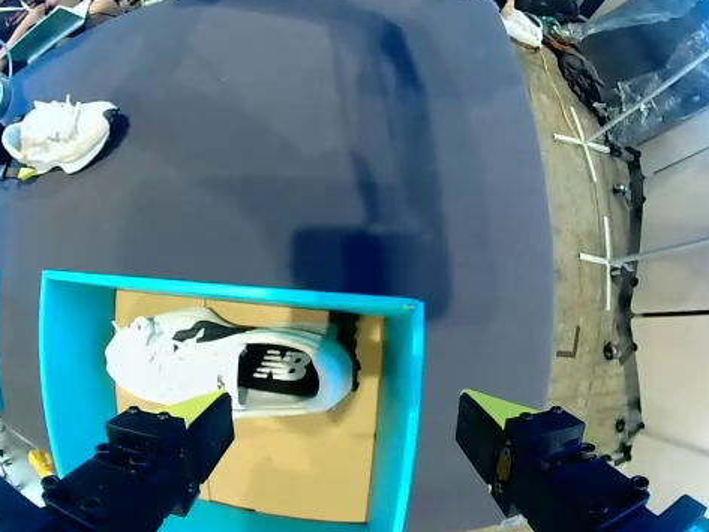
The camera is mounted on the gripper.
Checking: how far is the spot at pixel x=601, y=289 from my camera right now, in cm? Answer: 119.9
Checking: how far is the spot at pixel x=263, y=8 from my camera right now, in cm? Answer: 42.5
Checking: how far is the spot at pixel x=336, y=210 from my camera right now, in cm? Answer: 37.4
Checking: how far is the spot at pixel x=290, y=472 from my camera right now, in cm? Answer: 32.1
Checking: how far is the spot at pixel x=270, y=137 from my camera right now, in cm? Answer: 38.4
